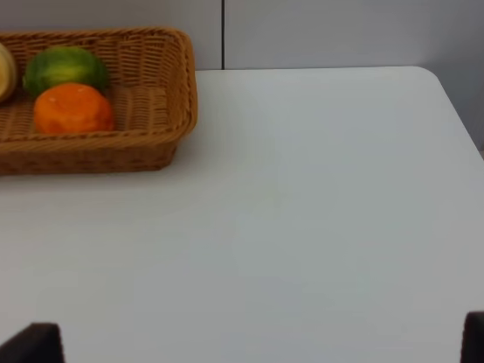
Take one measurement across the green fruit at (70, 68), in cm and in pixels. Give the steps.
Physical size ≈ 8.1 cm
Opposite edges: (24, 73), (104, 66)
Apparent size = √((104 - 24)² + (73 - 66)²) = 80 px
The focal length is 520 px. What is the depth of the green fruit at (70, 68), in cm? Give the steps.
Depth = focal length · physical size / apparent size = 520 · 8.1 / 80 = 52.6 cm
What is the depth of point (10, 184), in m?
0.525
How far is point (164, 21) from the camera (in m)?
0.624
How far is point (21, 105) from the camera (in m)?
0.587
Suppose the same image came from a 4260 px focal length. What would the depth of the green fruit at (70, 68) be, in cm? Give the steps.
Depth = focal length · physical size / apparent size = 4260 · 8.1 / 80 = 431.3 cm
